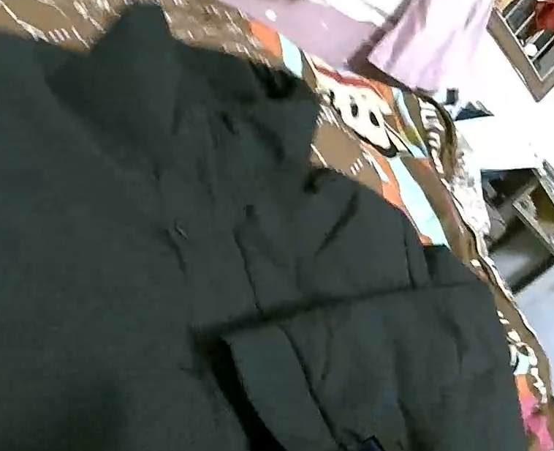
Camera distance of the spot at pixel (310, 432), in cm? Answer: 24.2 cm
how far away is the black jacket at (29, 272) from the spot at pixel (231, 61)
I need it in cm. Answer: 30.4 cm
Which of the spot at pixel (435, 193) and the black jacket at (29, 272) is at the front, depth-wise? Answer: The black jacket at (29, 272)
